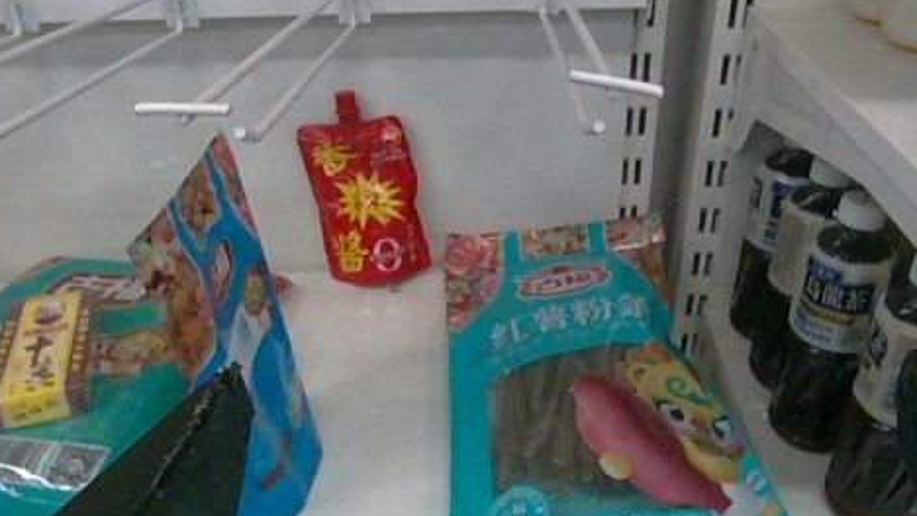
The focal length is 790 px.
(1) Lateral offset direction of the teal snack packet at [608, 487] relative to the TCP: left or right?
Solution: It's right for the teal snack packet at [608, 487].
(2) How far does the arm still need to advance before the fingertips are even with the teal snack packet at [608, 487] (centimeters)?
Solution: Looks like 24.2 centimeters.
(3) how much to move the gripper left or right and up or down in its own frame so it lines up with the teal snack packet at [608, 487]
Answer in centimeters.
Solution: Go 5.8 centimeters to the right and 29.3 centimeters down.
